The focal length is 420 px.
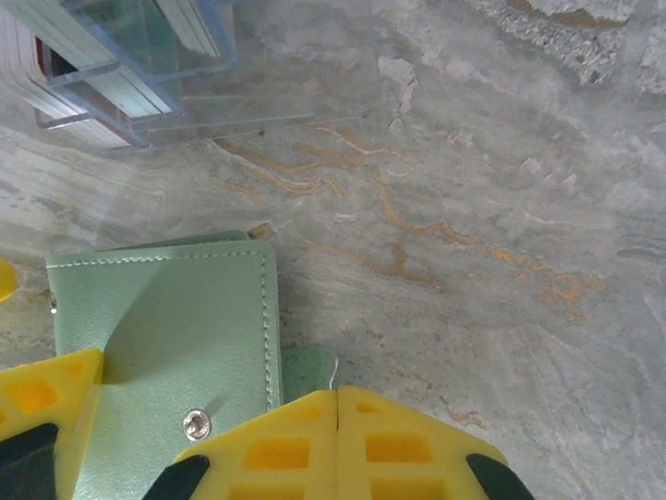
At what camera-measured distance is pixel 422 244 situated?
0.129 metres

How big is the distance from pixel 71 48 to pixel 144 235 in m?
0.075

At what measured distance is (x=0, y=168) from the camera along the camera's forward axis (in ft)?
0.506

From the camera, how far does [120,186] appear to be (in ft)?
0.479

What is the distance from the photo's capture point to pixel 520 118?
124 millimetres

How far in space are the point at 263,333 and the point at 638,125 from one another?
12.3 centimetres

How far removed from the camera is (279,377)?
0.381 ft

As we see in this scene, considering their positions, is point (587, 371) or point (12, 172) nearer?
point (587, 371)

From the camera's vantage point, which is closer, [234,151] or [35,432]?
[35,432]

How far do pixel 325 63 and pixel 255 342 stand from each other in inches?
3.54

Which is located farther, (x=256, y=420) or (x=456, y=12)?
(x=456, y=12)

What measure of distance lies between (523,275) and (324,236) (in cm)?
6.2

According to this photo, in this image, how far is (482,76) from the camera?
0.413ft

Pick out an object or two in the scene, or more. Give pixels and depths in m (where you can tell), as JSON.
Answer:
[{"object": "card holder", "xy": [172, 316], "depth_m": 0.122}, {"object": "clear plastic rack", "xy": [108, 70]}]

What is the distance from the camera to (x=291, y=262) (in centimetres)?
13.6

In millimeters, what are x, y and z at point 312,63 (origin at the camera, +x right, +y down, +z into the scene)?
(-7, -60, 134)

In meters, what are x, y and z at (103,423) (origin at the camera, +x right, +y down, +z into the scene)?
(-0.071, 0.054, 0.128)

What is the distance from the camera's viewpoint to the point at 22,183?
0.153m
